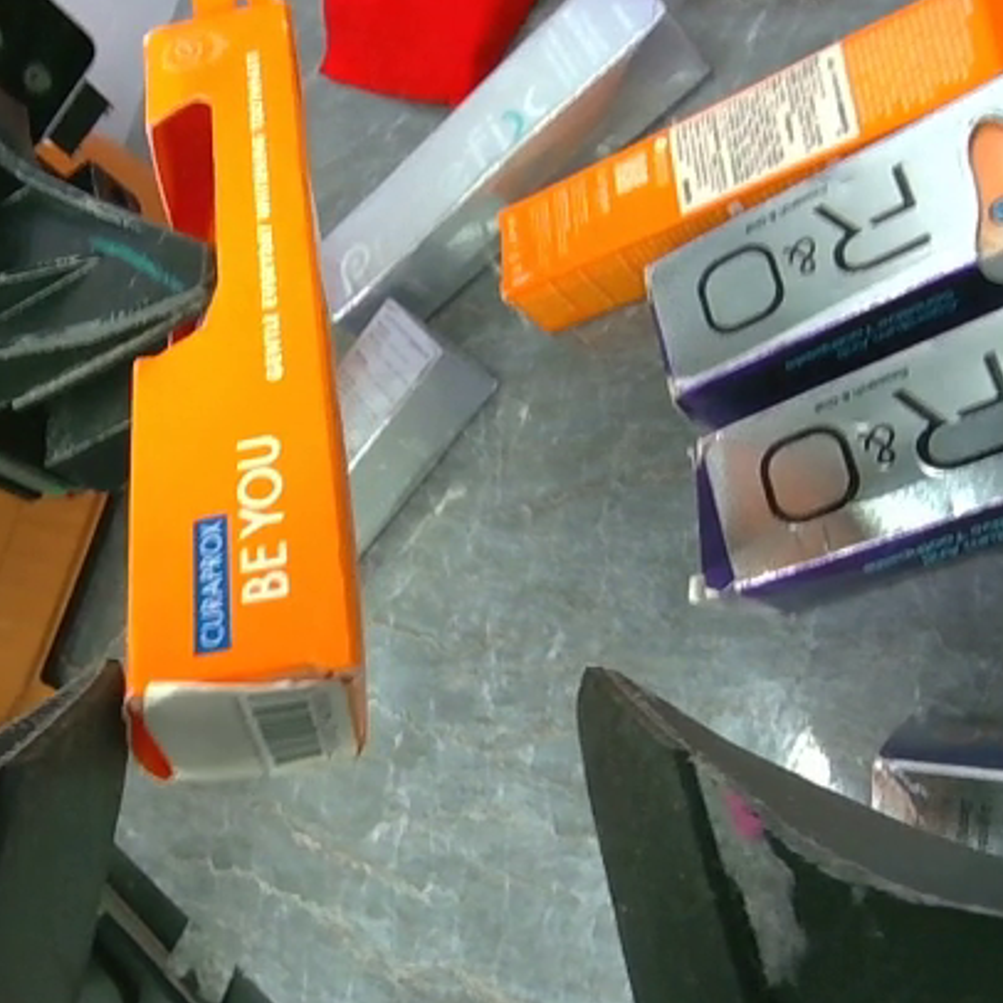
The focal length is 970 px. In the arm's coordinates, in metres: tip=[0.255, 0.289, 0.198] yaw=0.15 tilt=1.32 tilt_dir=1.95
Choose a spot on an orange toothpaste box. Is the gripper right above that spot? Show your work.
Orange toothpaste box: pixel (248, 655)
Spot straight below the gripper: (353, 695)
Error right in the picture: about -0.003 m
Error up in the picture: about 0.002 m
Picture right, in the arm's axes = (cos(yaw), sin(yaw)) = (cos(0.15), sin(0.15)) = (0.989, 0.149)
Picture up, in the arm's axes = (-sin(yaw), cos(yaw)) = (-0.149, 0.989)
Move = error right * picture right + error up * picture up = -0.003 * (0.989, 0.149) + 0.002 * (-0.149, 0.989) = (-0.003, 0.002) m
Goal = tip + move = (0.255, 0.289) + (-0.003, 0.002) = (0.252, 0.291) m
Length of the move = sqrt((-0.003)^2 + 0.002^2) = 0.004 m
Lined up (within 0.02 m)? 0.004 < 0.02, so yes
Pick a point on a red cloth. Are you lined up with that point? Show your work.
Red cloth: pixel (416, 33)
Spot straight below the gripper: (353, 695)
Error right in the picture: about -0.097 m, ignoring height (the point only appears right of the landing spot because of the viewpoint)
Error up in the picture: about 0.354 m
Picture right, in the arm's axes = (cos(yaw), sin(yaw)) = (cos(0.15), sin(0.15)) = (0.989, 0.149)
Picture up, in the arm's axes = (-sin(yaw), cos(yaw)) = (-0.149, 0.989)
Move = error right * picture right + error up * picture up = -0.097 * (0.989, 0.149) + 0.354 * (-0.149, 0.989) = (-0.149, 0.336) m
Goal = tip + move = (0.255, 0.289) + (-0.149, 0.336) = (0.106, 0.625) m
Length of the move = sqrt((-0.149)^2 + 0.336^2) = 0.368 m
Lined up (within 0.02 m)? 0.368 >= 0.02, so no
